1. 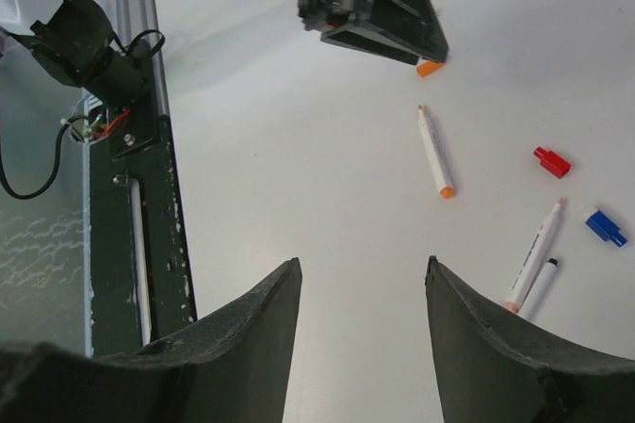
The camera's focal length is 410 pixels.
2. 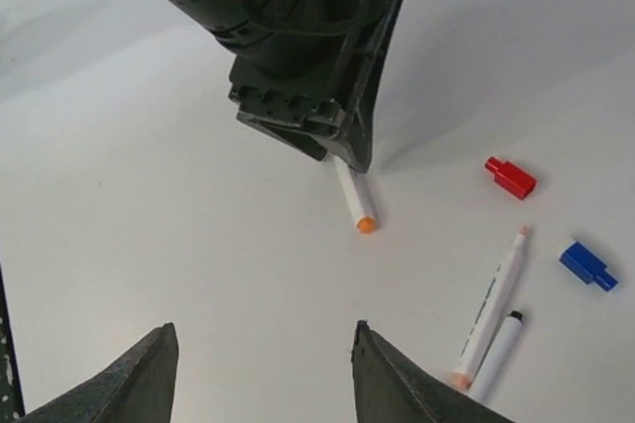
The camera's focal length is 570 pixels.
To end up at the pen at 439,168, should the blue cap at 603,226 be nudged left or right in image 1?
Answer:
left
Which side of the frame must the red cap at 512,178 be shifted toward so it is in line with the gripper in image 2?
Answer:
left
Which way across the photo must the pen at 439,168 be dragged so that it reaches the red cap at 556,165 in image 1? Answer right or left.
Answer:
right
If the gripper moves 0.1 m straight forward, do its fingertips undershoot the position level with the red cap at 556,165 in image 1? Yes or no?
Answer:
yes
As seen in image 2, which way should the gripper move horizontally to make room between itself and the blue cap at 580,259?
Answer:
left
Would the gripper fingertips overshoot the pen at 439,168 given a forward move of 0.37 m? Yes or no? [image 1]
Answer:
yes
